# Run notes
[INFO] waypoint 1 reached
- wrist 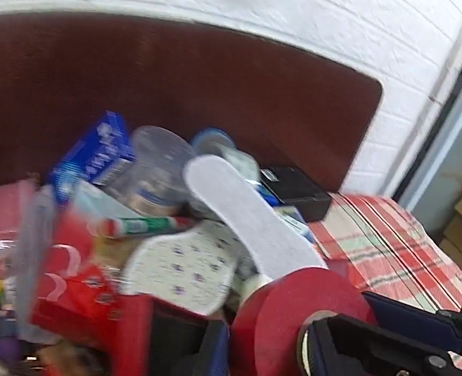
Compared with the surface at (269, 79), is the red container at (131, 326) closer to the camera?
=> Yes.
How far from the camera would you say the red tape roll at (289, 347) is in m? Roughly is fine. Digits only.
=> 0.10
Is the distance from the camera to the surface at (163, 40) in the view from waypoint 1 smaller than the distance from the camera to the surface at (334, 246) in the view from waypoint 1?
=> Yes.
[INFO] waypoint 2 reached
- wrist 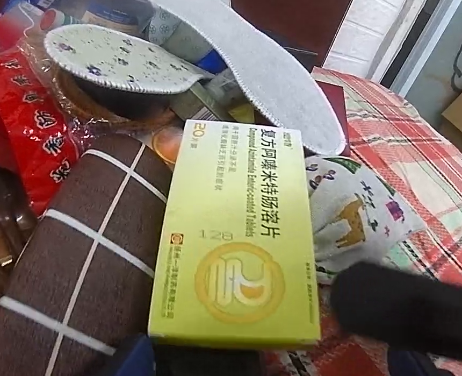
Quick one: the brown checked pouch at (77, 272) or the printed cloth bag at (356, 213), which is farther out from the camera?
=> printed cloth bag
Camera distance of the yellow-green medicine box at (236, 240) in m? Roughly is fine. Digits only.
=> 0.14
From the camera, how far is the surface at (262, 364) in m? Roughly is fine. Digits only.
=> 0.13
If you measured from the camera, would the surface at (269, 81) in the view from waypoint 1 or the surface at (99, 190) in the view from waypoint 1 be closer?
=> surface at (99, 190) in the view from waypoint 1
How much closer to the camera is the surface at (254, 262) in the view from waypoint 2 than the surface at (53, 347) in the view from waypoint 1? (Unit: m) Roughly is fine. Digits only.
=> 0.09
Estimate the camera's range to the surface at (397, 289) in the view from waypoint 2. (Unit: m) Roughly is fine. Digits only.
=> 0.07
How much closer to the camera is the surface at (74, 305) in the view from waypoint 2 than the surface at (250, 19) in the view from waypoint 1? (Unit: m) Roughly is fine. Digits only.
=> 0.30
